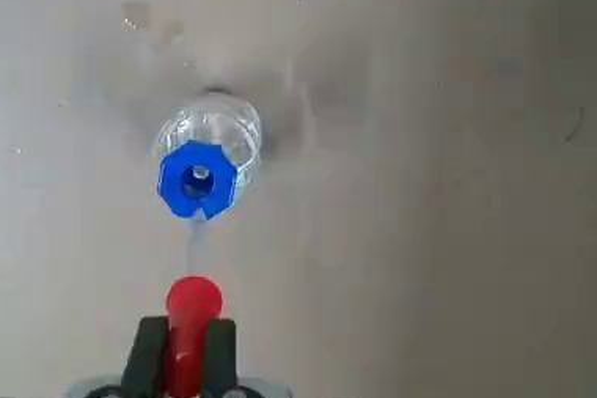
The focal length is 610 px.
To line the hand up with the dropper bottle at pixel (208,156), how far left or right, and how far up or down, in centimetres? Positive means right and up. (0.1, 3.1)
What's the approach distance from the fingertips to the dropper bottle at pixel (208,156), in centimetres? 12.1
